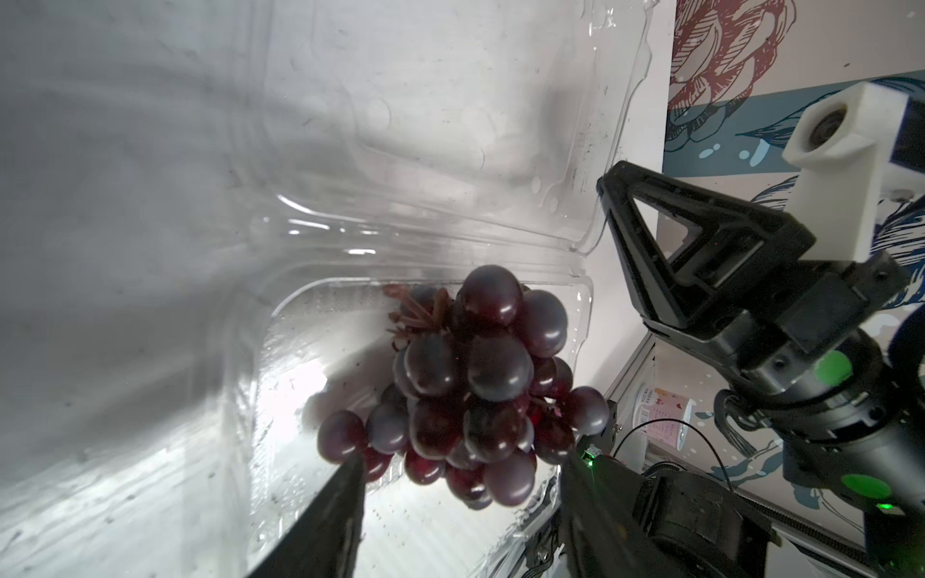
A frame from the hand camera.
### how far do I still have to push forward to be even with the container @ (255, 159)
Around 0.048 meters

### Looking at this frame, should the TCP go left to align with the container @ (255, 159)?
Yep

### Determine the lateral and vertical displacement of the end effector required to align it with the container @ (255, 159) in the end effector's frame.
Left 0.066 meters and up 0.074 meters

